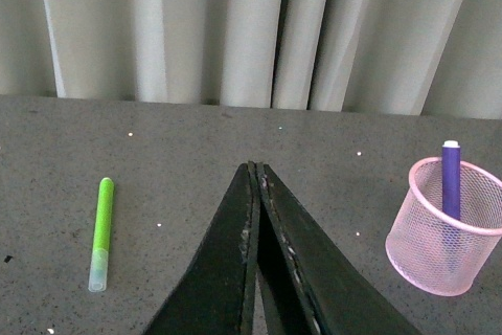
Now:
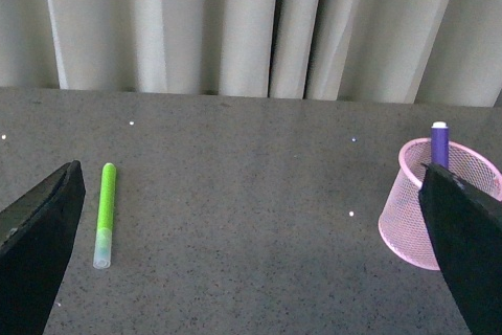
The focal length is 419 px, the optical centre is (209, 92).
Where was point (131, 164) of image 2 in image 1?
[129, 179]
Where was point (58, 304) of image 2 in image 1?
[50, 331]
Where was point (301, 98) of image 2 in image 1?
[305, 109]
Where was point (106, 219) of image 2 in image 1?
[102, 238]
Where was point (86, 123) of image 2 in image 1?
[83, 133]
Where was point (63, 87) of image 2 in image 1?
[60, 95]
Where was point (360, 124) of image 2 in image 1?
[366, 136]
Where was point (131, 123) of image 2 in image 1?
[130, 134]
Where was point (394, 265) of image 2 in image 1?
[403, 290]
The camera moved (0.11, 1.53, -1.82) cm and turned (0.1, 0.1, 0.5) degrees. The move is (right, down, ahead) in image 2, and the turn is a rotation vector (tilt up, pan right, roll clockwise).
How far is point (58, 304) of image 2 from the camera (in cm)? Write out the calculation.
Same point in image 1: (50, 331)
Lens distortion: small
Corrected for the turn = (50, 331) rotated by (-0.1, -0.1, -0.5) degrees = (51, 334)
Disparity in y = 334 − 304 = 30 px
Pixels from centre = 334 − 92 = 242 px
Depth = (focal length × move down − pixels from centre × move ahead) ÷ disparity = (419 × 1.53 − 242 × (-1.82)) ÷ 30 = (641.07 − (-440.44)) ÷ 30 = 1081.51 ÷ 30 = 36.1 cm
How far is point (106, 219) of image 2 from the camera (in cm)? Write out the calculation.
Same point in image 1: (102, 238)
Lens distortion: small
Corrected for the turn = (102, 238) rotated by (-0.1, -0.1, -0.5) degrees = (102, 240)
Disparity in y = 240 − 219 = 21 px
Pixels from centre = 240 − 92 = 148 px
Depth = (focal length × move down − pixels from centre × move ahead) ÷ disparity = (419 × 1.53 − 148 × (-1.82)) ÷ 21 = (641.07 − (-269.36)) ÷ 21 = 910.43 ÷ 21 = 43.4 cm
